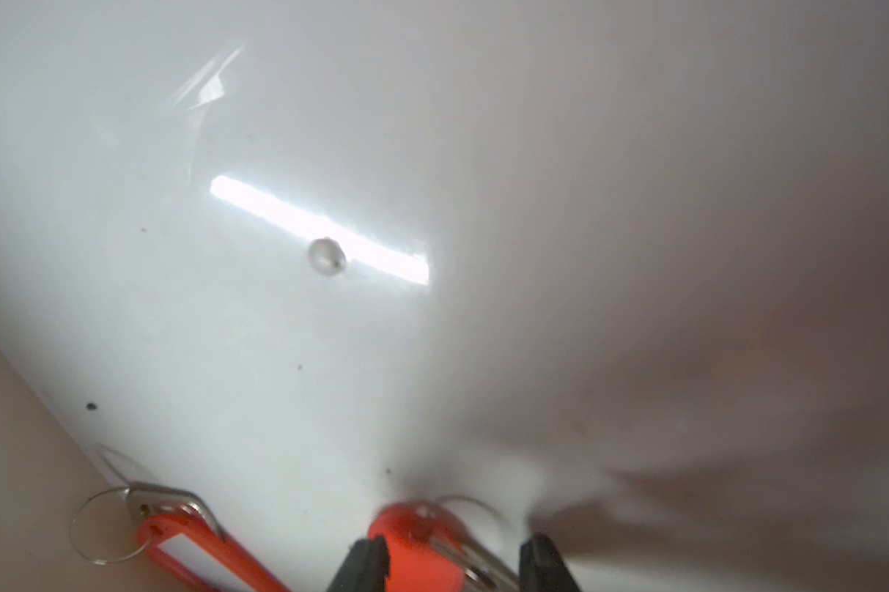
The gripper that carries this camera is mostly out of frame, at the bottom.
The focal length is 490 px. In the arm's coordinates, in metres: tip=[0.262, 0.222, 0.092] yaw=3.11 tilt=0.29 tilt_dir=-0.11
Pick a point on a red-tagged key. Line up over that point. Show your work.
Red-tagged key: pixel (418, 588)
Where the gripper would land: (450, 561)
Error right in the image: about -0.007 m
Error up in the image: about -0.010 m
Image right, in the arm's axes = (cos(yaw), sin(yaw)) = (cos(3.11), sin(3.11)) = (-1.000, 0.032)
Image up, in the arm's axes = (-sin(yaw), cos(yaw)) = (-0.032, -1.000)
Move = error right * image right + error up * image up = -0.007 * (-1.000, 0.032) + (-0.010) * (-0.032, -1.000) = (0.007, 0.010) m
Target = tip + move = (0.262, 0.222) + (0.007, 0.010) = (0.269, 0.232) m
Length of the move = sqrt(0.007^2 + 0.010^2) = 0.012 m
Already lined up (within 0.02 m)? 0.012 < 0.02, so yes
